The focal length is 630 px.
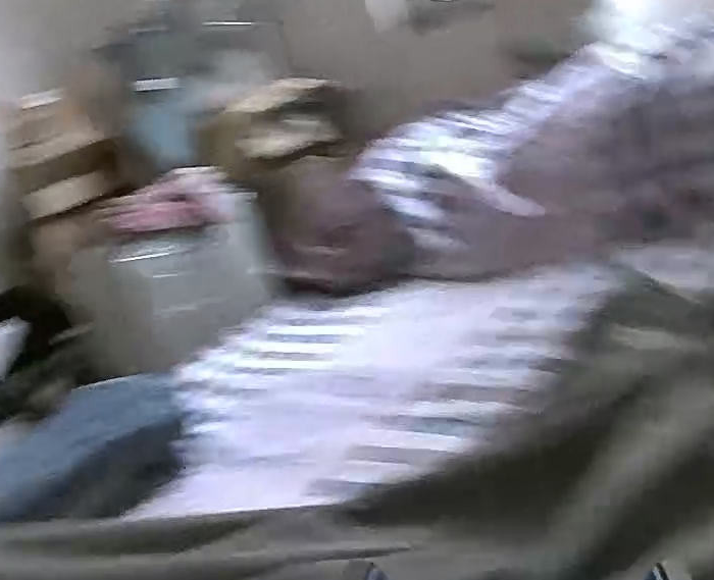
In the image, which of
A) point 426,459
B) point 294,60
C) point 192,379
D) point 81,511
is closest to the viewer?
point 426,459

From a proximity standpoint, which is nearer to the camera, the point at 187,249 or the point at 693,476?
the point at 693,476

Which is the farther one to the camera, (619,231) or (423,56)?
(423,56)

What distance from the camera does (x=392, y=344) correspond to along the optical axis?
0.748 meters

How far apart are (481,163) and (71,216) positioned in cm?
121.1

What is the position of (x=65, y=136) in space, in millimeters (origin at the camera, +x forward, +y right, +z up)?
(1645, -855, 468)

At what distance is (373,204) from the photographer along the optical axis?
1067mm

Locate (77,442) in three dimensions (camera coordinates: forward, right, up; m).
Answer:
(0.631, -0.316, -0.148)

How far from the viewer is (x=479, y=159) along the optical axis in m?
0.979

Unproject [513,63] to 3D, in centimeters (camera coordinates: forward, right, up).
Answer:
(134.0, 32.4, 52.6)

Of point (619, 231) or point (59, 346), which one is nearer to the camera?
point (619, 231)

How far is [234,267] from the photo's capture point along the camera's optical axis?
1.507 m

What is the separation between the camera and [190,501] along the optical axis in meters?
0.560

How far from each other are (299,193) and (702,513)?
144.4 centimetres

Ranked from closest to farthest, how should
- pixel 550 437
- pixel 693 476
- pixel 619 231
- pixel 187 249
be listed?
pixel 693 476 → pixel 550 437 → pixel 619 231 → pixel 187 249

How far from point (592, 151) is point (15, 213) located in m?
1.835

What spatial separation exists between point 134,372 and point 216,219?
419 millimetres

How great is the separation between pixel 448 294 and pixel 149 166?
3.532ft

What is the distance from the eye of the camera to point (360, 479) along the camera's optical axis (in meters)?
0.484

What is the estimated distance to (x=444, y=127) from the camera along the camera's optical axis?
3.602 feet

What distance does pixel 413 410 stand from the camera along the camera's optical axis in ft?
1.841

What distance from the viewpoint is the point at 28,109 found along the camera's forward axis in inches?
65.30

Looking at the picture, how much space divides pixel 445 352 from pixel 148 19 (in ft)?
5.091
